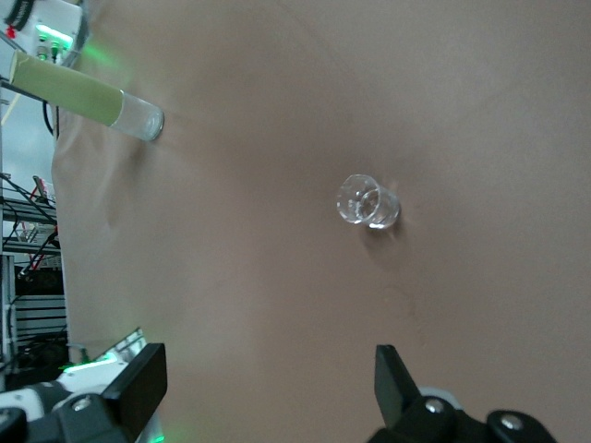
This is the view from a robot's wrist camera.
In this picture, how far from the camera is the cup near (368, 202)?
41.1 centimetres
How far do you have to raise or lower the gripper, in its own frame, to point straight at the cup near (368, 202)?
5.4 centimetres up
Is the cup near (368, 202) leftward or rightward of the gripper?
right
